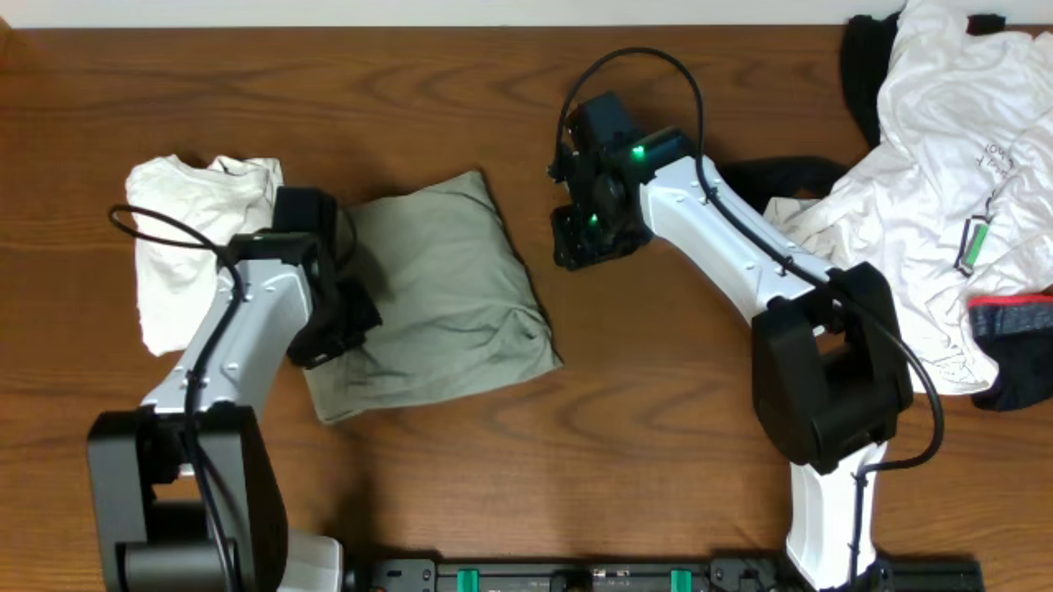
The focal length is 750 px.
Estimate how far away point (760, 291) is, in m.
0.52
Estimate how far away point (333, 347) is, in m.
0.78
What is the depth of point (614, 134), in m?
0.71
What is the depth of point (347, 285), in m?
0.80
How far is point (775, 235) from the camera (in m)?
0.55
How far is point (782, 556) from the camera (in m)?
0.71
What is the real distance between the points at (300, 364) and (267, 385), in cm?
24.5
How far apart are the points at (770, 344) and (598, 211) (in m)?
0.31
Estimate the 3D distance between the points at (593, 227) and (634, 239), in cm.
6.8
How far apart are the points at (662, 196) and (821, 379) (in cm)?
19.6
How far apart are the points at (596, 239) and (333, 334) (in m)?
0.29
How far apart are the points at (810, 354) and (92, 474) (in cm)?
44.7
